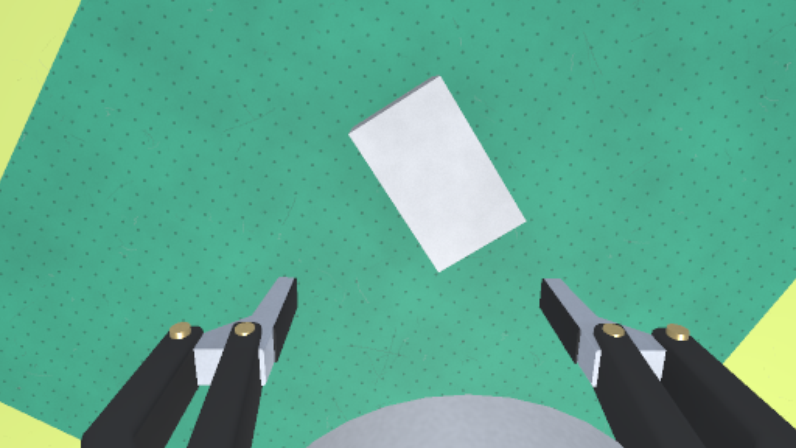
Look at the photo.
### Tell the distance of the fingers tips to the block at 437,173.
~3.8 inches.

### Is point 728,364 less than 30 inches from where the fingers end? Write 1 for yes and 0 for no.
1

